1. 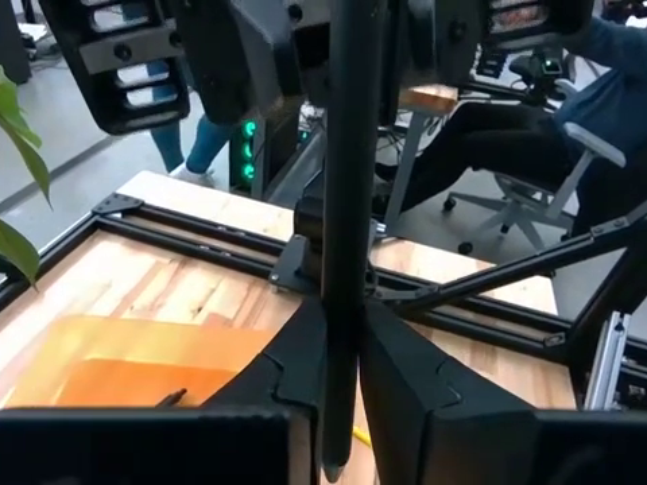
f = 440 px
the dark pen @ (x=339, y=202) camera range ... 9.1 centimetres
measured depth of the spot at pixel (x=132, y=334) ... 53.2 centimetres
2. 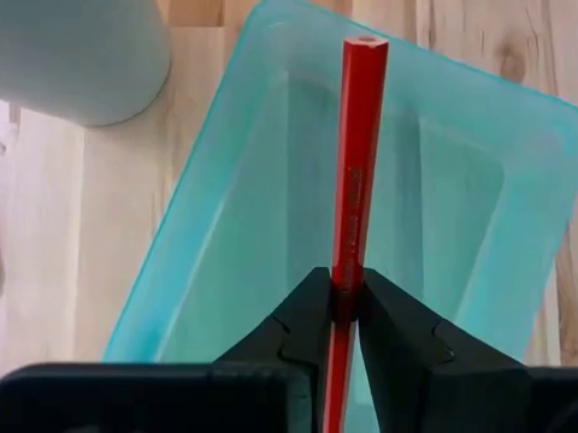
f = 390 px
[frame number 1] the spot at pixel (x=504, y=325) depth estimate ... 61.6 centimetres
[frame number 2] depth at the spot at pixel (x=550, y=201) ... 24.6 centimetres
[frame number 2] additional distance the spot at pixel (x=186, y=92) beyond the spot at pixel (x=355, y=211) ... 18.1 centimetres
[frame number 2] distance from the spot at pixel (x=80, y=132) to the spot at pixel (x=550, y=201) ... 31.5 centimetres
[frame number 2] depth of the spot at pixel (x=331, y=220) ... 25.2 centimetres
